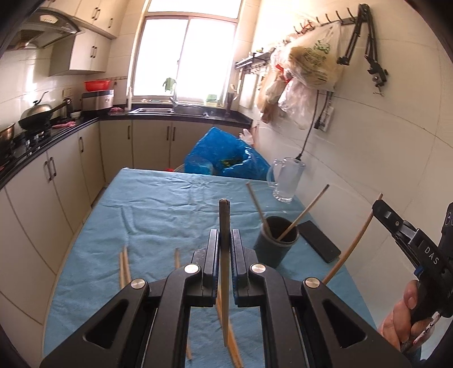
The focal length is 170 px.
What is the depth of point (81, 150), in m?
1.00
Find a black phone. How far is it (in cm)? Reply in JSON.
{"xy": [320, 241], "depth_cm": 45.1}
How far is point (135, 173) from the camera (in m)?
0.59
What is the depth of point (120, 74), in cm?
140.1
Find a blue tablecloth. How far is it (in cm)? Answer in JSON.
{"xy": [158, 209], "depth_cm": 45.9}
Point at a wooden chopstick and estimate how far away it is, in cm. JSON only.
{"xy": [224, 271], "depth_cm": 11.5}
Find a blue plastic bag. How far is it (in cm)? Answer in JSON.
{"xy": [226, 157], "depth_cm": 94.8}
